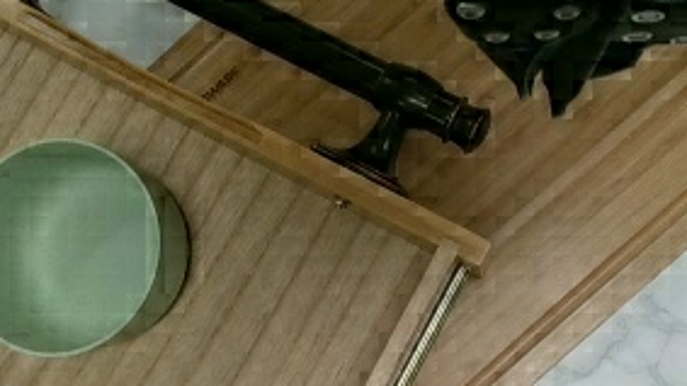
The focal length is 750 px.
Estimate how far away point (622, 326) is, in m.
0.423
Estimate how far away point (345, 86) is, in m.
0.379
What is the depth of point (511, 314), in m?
0.425
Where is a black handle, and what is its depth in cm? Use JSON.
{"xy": [275, 47], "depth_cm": 38.5}
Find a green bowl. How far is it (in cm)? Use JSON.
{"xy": [66, 243], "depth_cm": 43.2}
